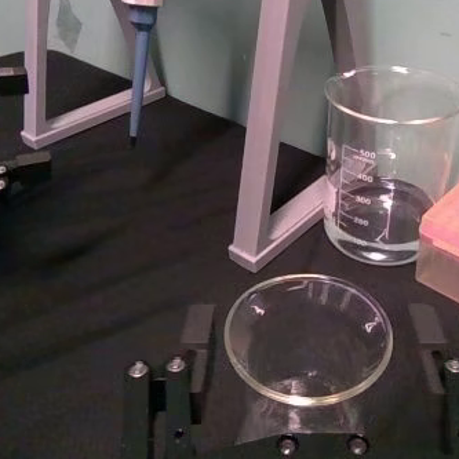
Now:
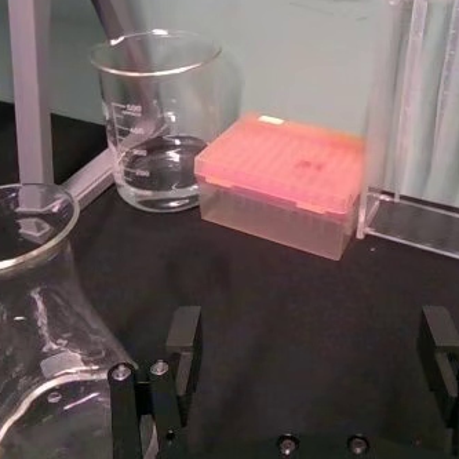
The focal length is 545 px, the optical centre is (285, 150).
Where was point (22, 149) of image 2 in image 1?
[245, 179]
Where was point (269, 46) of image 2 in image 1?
out of view
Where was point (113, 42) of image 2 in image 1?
[345, 75]
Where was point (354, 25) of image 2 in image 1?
out of view
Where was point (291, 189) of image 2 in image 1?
out of view
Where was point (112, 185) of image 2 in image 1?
[319, 221]
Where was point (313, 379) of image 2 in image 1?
out of view
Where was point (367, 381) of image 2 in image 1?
out of view
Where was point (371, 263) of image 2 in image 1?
out of view
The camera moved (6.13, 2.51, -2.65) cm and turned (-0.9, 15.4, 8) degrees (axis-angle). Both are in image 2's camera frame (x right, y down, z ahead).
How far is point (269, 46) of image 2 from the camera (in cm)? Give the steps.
Same point in image 1: out of view, so can't triangulate
Depth ≈ 42.7 cm
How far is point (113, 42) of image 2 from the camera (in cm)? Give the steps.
Same point in image 1: (345, 75)
Lens distortion: small
Corrected for the turn = (345, 75) rotated by (0.9, -15.4, -8) degrees = (186, 68)
Parallax in x = 186 - 113 = 73 px
Pixels from centre = 186 - 285 = -99 px
Depth = (focal length × move right - pixels from centre × move ahead) / parallax = (545 × 6.13 - (-99) × (-2.65)) / 73 = (3340.85 - 262.35) / 73 = 3078.5 / 73 = 42.2 cm
